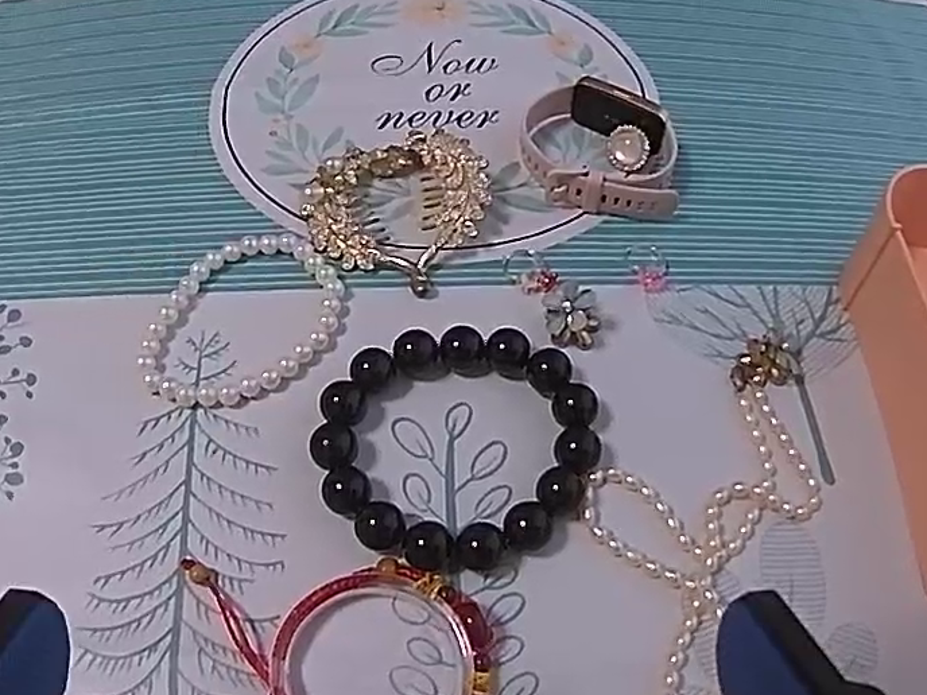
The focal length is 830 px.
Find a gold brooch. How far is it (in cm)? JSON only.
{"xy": [457, 182], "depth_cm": 31.2}
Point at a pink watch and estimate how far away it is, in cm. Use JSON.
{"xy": [629, 121], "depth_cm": 32.5}
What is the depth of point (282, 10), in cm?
39.8
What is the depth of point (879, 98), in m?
0.360
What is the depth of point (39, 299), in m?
0.300
